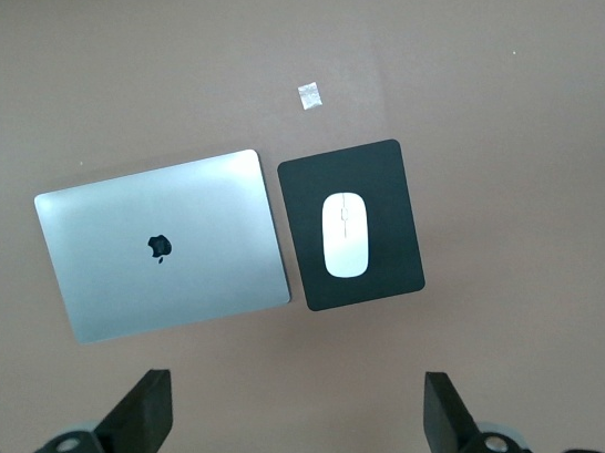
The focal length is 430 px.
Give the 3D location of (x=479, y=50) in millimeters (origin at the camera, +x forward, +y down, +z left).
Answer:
(524, -222, -223)

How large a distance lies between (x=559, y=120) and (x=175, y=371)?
61.9 cm

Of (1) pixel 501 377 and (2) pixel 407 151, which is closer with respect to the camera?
(2) pixel 407 151

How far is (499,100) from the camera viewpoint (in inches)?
20.92

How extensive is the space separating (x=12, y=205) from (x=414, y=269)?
0.548 meters

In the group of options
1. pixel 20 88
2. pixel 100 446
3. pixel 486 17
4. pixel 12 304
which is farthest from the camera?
pixel 12 304

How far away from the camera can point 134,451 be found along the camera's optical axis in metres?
0.127

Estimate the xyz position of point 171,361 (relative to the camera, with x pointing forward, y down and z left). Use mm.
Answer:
(615, 190, 184)

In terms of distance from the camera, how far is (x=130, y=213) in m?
0.580

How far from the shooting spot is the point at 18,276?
24.02 inches

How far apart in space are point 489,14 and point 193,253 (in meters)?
0.487

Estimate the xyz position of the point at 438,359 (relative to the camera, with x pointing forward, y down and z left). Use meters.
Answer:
(0.589, 0.185, -0.189)

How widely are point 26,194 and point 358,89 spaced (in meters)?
0.464

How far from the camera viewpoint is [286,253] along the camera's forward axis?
58.1cm

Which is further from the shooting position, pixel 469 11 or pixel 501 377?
pixel 501 377

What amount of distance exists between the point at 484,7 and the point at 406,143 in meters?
0.193

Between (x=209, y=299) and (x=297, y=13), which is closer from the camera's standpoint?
(x=297, y=13)

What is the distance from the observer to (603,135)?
52.9 centimetres

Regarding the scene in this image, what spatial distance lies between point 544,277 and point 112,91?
0.622m

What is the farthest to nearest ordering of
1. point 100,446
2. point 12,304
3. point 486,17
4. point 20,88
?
point 12,304, point 20,88, point 486,17, point 100,446

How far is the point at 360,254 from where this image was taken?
562mm

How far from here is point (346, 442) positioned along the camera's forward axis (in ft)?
2.024

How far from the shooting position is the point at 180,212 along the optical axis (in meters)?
0.575
